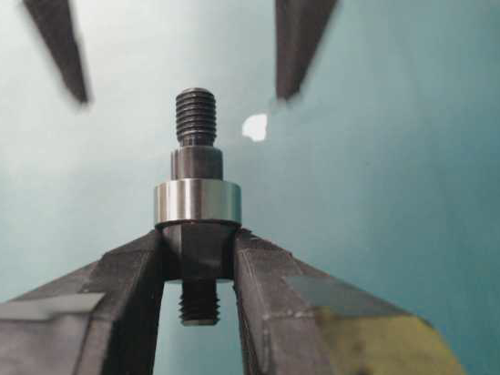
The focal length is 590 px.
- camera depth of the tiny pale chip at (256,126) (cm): 27.5
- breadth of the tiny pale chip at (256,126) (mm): 11
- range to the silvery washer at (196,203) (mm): 155
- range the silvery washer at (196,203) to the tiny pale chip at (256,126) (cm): 12.9
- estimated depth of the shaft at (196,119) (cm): 16.2
